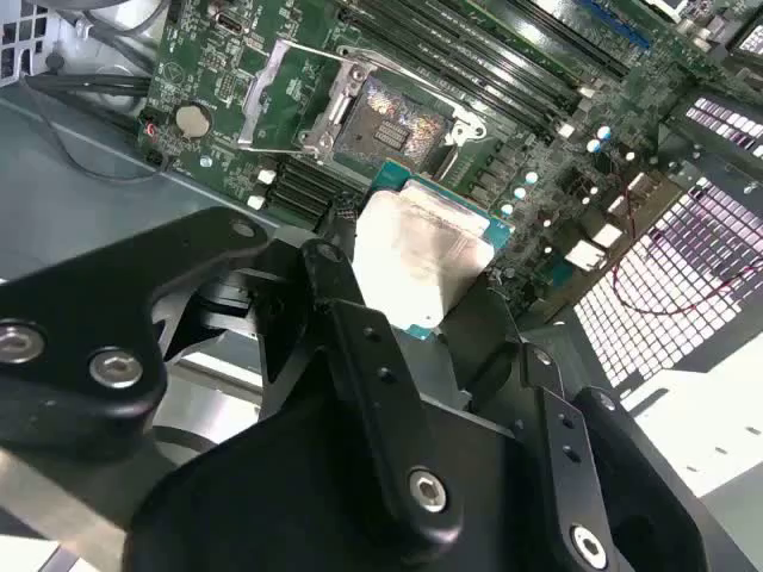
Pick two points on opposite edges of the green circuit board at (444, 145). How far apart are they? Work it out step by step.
True span ≈ 32.9 cm
Endpoints: (141, 145), (656, 145)
Span in pixels = 656 − 141 = 515 px
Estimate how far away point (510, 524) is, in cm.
7.0
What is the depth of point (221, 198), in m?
0.320
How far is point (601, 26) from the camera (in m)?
0.259
